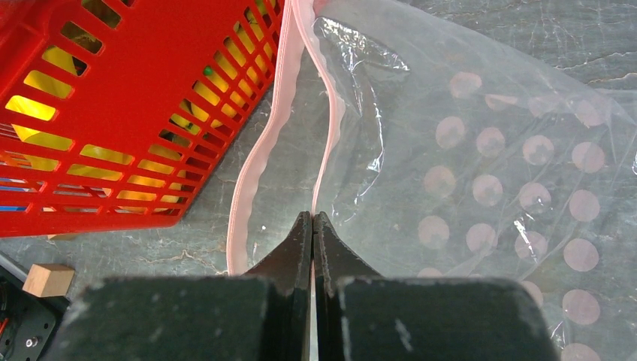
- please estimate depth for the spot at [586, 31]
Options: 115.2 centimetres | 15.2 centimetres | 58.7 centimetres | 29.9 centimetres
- 29.9 centimetres
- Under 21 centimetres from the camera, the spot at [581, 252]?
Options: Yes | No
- No
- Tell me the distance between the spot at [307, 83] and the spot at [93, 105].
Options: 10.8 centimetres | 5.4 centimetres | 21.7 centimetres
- 21.7 centimetres
